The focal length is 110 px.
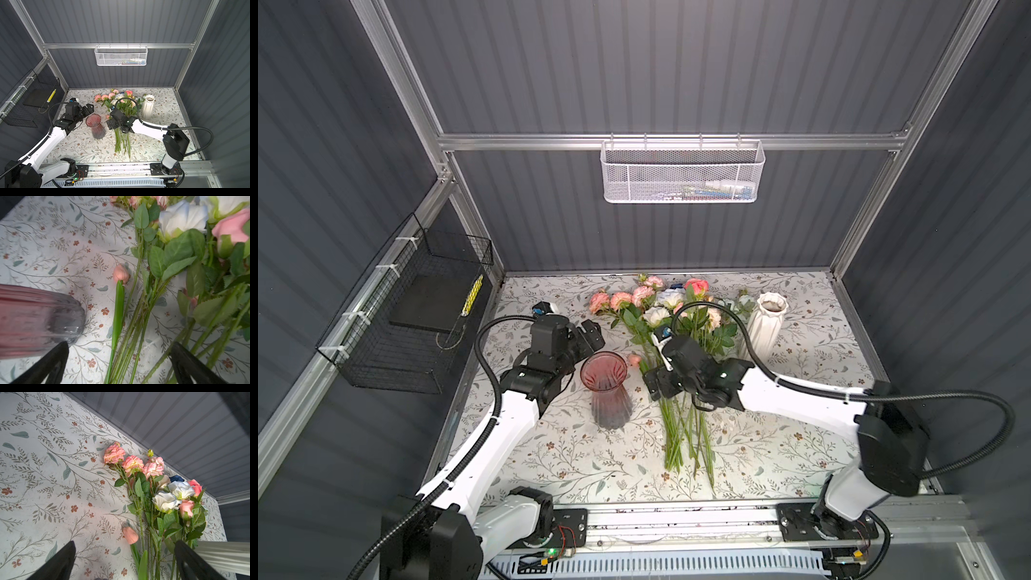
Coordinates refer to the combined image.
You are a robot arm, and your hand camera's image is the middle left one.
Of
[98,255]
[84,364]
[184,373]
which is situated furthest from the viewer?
[98,255]

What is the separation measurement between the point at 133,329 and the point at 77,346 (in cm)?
12.2

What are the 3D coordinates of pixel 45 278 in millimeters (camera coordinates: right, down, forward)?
(-204, -27, 259)

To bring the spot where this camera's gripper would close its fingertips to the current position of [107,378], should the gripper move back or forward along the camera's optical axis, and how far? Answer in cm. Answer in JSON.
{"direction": "forward", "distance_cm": 9.5}

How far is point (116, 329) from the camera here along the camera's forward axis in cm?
18.5

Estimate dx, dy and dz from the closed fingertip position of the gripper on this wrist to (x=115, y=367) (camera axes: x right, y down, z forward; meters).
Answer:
(-0.012, 0.081, 0.095)

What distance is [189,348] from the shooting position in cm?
20.9

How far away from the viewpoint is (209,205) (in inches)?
6.42

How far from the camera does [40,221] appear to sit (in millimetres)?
313

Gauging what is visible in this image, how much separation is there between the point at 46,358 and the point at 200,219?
0.236 m

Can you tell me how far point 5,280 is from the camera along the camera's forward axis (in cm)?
26.1

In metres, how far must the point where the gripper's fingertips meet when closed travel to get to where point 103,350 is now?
0.138

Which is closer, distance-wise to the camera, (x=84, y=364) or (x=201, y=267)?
(x=201, y=267)

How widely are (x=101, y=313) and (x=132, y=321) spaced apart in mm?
71

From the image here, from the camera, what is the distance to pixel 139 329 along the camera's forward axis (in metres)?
0.196

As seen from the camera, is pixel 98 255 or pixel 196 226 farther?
pixel 98 255

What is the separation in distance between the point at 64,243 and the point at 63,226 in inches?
2.27

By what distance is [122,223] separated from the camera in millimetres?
295

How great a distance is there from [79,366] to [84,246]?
0.265 m

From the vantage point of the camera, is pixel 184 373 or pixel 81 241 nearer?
pixel 184 373

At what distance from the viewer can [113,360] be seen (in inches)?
7.58

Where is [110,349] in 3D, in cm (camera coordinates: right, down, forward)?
(-3.1, 11.1, 21.2)

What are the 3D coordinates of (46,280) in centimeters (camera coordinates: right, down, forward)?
(-20.1, -2.2, 25.7)

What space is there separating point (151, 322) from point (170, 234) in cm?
15.8

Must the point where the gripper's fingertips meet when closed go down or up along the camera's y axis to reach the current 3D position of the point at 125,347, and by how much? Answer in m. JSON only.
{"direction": "down", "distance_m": 0.048}

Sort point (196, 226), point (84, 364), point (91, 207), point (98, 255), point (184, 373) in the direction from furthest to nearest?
point (91, 207), point (98, 255), point (84, 364), point (196, 226), point (184, 373)

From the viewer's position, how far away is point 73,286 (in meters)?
0.251
